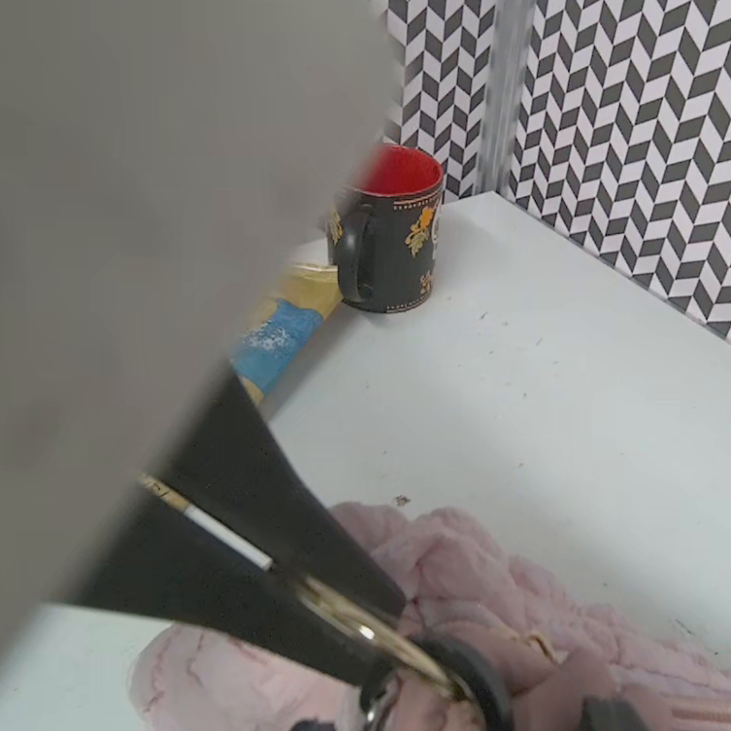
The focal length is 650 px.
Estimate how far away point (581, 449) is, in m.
0.499
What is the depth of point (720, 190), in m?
0.578
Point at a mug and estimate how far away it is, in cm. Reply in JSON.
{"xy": [384, 220], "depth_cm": 51.4}
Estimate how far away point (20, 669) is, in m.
0.337
